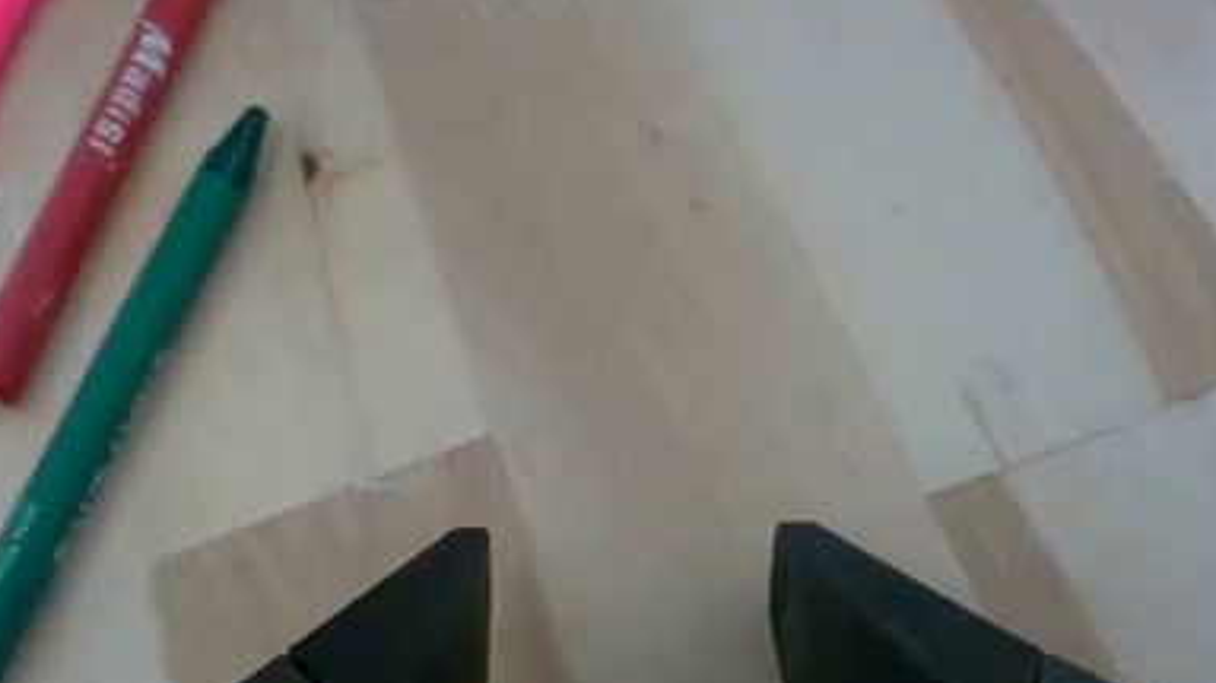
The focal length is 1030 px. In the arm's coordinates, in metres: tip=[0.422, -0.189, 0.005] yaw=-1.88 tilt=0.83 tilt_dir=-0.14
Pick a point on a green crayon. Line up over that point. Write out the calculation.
Green crayon: at (103, 417)
Going straight down, the gripper lands at: (644, 594)
Error right in the picture: about -0.069 m
Error up in the picture: about 0.025 m
Picture right, in the arm's axes = (cos(yaw), sin(yaw)) = (cos(-1.88), sin(-1.88)) = (-0.304, -0.953)
Picture up, in the arm's axes = (-sin(yaw), cos(yaw)) = (0.953, -0.304)
Move = error right * picture right + error up * picture up = -0.069 * (-0.304, -0.953) + 0.025 * (0.953, -0.304) = (0.045, 0.058) m
Goal = tip + move = (0.422, -0.189) + (0.045, 0.058) = (0.467, -0.131) m
Distance to move = sqrt(0.045^2 + 0.058^2) = 0.073 m
Already lined up (within 0.02 m)? 0.073 >= 0.02, so no
